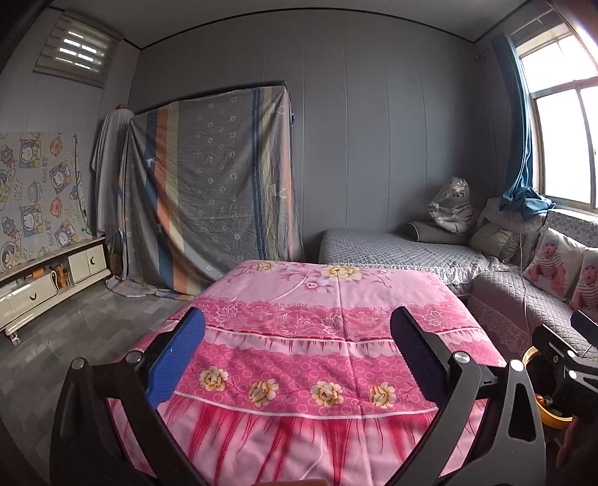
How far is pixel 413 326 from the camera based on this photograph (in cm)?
9.0

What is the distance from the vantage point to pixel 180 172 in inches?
61.75

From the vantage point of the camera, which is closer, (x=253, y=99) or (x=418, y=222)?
(x=253, y=99)

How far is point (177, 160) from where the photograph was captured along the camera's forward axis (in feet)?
5.085

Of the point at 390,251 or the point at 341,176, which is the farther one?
the point at 341,176

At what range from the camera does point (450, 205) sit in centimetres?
170.4

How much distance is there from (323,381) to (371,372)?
0.264ft

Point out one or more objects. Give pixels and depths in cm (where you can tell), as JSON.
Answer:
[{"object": "cartoon wall sheet", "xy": [37, 194]}, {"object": "bench", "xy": [336, 299], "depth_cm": 56.6}, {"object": "white cabinet", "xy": [49, 284]}]

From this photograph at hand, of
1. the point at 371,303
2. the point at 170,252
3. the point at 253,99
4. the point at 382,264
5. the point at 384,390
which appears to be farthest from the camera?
the point at 170,252

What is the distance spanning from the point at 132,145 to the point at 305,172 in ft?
5.432

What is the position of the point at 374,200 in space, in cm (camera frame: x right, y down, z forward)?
(69.7, -39.0, 202.7)

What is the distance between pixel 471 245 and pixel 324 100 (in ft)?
6.127

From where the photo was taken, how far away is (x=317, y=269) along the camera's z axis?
763 mm

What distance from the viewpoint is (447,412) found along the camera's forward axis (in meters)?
0.041

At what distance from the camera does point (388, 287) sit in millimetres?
618

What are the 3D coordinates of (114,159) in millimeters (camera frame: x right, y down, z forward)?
(-1823, -829, 1606)

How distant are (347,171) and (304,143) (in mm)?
463

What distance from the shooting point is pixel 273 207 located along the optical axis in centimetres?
157.8
